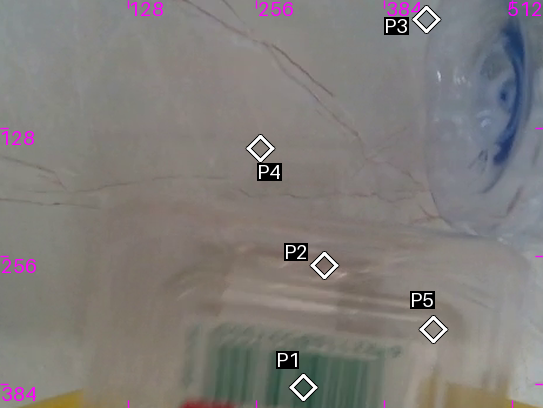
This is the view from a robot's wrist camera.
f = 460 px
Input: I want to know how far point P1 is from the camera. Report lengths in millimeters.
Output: 63 mm
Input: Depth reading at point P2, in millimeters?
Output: 108 mm
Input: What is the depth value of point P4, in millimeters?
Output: 108 mm
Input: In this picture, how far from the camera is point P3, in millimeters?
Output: 109 mm
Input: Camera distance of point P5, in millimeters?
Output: 107 mm
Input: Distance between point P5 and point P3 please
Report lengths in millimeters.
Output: 72 mm
